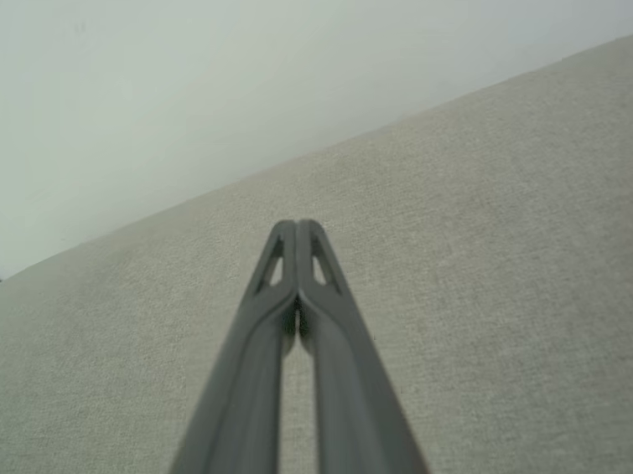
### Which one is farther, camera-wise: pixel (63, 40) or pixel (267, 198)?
pixel (63, 40)

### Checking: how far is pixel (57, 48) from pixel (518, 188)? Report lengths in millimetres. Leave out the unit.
703

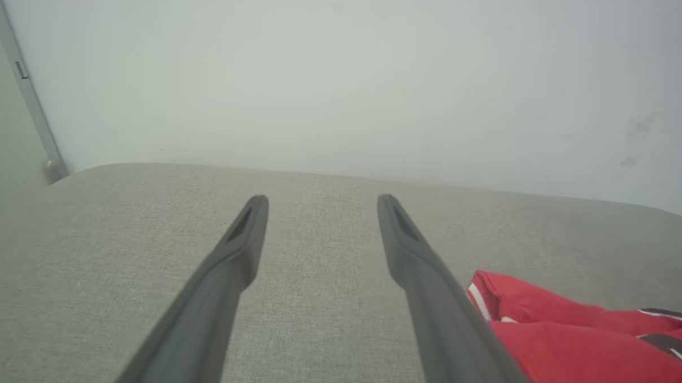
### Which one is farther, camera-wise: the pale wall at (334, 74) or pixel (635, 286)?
pale wall at (334, 74)

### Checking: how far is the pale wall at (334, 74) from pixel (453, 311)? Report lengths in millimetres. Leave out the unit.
572

